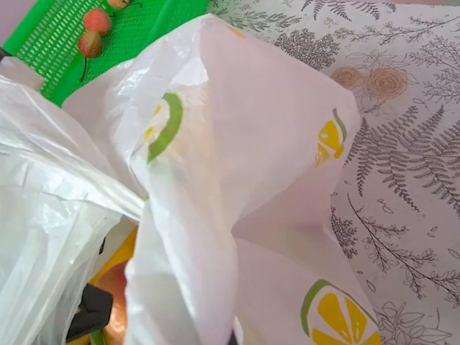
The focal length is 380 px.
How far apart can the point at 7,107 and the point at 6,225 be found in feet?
0.144

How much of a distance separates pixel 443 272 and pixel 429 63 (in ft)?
0.630

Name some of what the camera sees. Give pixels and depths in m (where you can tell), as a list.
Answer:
- green perforated basket (56, 26): 0.554 m
- orange-red round fruit (117, 312)

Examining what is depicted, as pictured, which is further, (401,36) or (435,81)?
(401,36)

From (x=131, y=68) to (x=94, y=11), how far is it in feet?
1.564

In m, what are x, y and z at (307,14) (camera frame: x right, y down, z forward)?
(0.098, -0.190, 0.471)

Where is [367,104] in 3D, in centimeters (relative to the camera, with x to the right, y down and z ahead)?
(13.4, -6.4, 38.0)

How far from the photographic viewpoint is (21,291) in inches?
5.87

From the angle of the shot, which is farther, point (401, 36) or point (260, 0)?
point (260, 0)

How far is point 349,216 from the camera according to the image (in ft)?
1.102

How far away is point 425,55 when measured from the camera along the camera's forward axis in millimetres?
386

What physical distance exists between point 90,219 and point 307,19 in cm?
40.5

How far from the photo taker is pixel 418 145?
34.5 cm

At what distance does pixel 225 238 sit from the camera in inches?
3.68

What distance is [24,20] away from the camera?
515mm

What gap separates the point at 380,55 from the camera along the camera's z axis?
1.326 feet

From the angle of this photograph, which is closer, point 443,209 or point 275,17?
point 443,209

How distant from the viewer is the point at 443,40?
1.272 feet
